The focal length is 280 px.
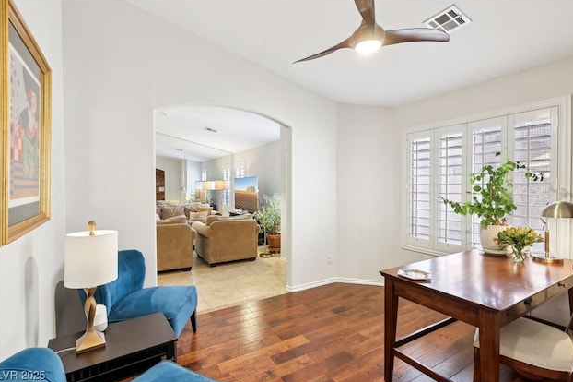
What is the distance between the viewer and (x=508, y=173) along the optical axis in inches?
111

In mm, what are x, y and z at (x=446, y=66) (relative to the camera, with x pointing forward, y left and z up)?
(2842, -1647, 1277)

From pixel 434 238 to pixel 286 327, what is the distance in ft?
7.05

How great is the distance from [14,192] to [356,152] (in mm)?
3628

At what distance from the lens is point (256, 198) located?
740 cm

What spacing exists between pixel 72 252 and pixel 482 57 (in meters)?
3.58

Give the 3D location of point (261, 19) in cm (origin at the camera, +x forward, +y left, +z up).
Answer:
(263, 24, 163)

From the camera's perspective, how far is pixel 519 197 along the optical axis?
9.09 feet

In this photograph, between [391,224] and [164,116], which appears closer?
[391,224]

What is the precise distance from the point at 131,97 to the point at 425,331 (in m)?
3.35

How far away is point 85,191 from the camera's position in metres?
2.52

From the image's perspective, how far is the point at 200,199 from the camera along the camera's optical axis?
11.6 meters

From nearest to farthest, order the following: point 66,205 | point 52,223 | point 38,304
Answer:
point 38,304, point 52,223, point 66,205

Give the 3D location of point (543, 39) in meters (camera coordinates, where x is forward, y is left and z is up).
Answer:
(2.27, -2.13, 1.25)

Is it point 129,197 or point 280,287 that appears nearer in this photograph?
point 129,197

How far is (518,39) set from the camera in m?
2.30

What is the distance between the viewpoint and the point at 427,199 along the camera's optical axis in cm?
361

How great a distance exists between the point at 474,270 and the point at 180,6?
3435 mm

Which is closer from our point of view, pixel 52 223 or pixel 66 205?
pixel 52 223

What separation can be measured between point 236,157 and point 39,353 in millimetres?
8469

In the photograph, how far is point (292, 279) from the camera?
3.74 m

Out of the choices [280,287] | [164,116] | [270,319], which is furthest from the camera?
[164,116]

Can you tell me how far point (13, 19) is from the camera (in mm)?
1175
